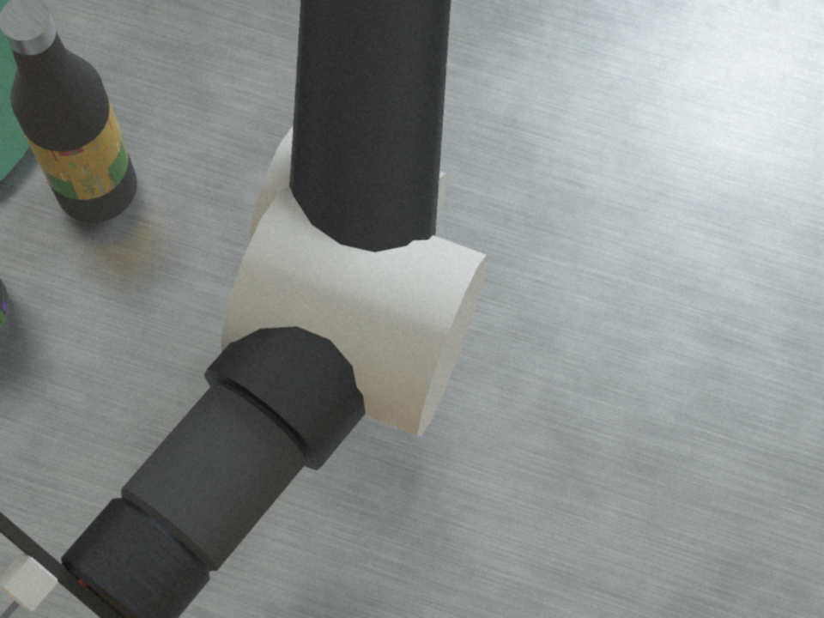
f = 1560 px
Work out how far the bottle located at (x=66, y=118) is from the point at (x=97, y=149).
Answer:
~2 in.
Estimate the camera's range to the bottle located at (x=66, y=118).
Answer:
~39 in.
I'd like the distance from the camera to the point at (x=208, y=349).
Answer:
~43 in.
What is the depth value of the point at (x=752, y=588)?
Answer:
~41 in.
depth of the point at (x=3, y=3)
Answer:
~46 in.
